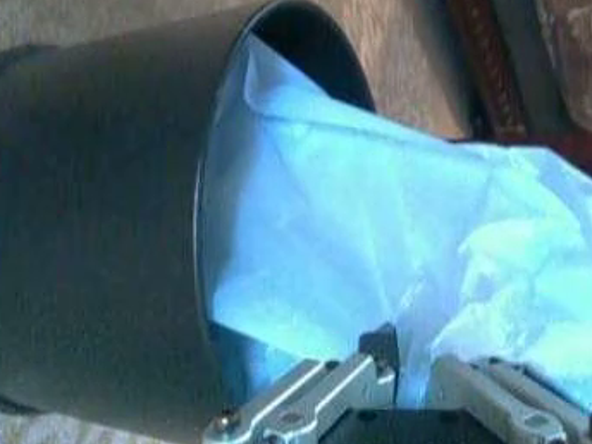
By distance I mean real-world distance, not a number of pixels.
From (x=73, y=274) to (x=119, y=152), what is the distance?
63 millimetres

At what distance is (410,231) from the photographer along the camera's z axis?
222 millimetres

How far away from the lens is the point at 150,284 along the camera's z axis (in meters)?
0.299

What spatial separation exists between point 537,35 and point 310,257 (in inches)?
39.11

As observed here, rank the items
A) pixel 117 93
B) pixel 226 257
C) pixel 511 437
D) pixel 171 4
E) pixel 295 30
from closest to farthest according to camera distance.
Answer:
pixel 511 437, pixel 226 257, pixel 117 93, pixel 295 30, pixel 171 4

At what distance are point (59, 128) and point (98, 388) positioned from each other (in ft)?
0.383

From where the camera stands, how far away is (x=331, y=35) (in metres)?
0.378

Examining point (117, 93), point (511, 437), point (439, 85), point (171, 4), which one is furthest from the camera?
point (439, 85)

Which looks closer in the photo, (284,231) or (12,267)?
(284,231)

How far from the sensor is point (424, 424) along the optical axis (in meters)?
0.144

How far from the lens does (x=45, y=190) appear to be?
0.342 meters

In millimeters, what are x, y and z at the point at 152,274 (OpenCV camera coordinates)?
(-71, 19, 296)

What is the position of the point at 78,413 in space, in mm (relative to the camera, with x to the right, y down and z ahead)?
(-138, 92, 390)

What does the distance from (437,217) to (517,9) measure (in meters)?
0.943

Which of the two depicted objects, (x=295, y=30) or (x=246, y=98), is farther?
(x=295, y=30)

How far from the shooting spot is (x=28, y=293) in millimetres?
358

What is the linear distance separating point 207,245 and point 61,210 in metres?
0.100

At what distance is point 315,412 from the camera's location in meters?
0.141

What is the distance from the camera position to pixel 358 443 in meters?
0.138

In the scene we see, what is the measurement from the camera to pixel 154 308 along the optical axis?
0.989ft

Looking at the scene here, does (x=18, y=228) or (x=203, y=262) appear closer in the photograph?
(x=203, y=262)

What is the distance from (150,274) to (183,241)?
29 mm

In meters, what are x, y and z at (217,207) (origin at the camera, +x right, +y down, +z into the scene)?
(-0.038, -0.006, 0.288)
